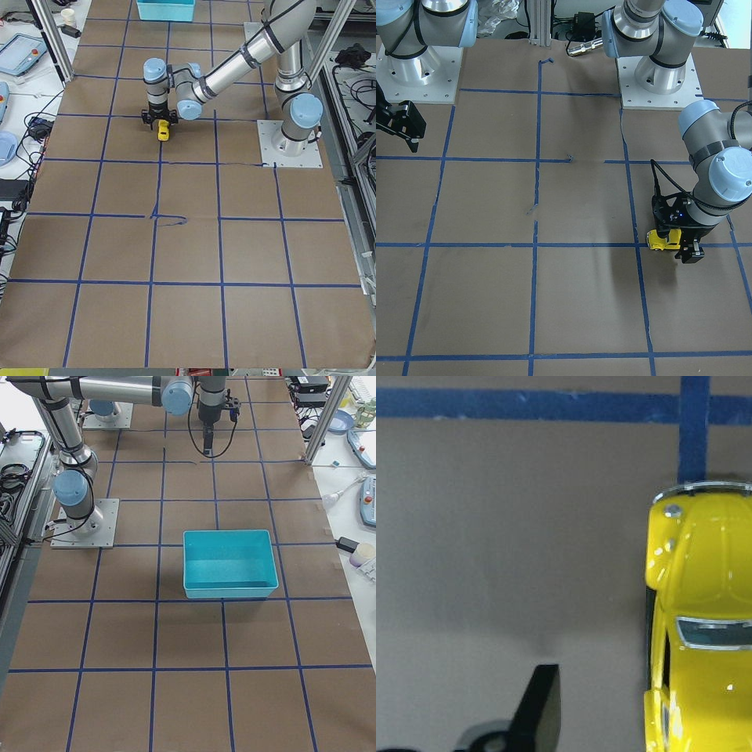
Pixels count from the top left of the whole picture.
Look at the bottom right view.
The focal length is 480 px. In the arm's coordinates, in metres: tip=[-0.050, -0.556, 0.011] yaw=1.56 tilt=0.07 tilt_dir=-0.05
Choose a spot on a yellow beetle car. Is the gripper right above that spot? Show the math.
Yellow beetle car: at (717, 614)
Where the gripper would land: (669, 685)
Gap right in the image: about 0.014 m
Gap up in the image: about 0.030 m
Image right, in the arm's axes = (cos(yaw), sin(yaw)) = (cos(1.56), sin(1.56)) = (0.011, 1.000)
Image up, in the arm's axes = (-sin(yaw), cos(yaw)) = (-1.000, 0.011)
Move = gap right * image right + gap up * image up = 0.014 * (0.011, 1.000) + 0.030 * (-1.000, 0.011) = (-0.030, 0.014) m
New position = tip + move = (-0.050, -0.556) + (-0.030, 0.014) = (-0.080, -0.542) m
Distance to move = sqrt((-0.030)^2 + 0.014^2) = 0.033 m
Lined up (within 0.02 m)? 0.033 >= 0.02, so no
